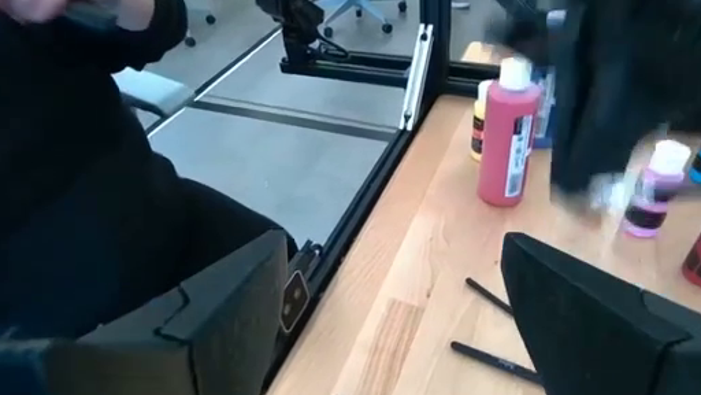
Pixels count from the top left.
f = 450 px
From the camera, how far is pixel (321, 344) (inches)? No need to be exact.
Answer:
16 inches
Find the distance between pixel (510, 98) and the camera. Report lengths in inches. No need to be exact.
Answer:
16 inches
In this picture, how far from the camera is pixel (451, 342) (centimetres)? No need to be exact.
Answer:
38 centimetres
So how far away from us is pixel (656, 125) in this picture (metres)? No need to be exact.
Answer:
0.19 metres
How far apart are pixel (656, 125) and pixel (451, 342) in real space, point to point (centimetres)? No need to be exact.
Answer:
25 centimetres
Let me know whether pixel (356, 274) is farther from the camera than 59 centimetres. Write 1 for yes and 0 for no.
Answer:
0
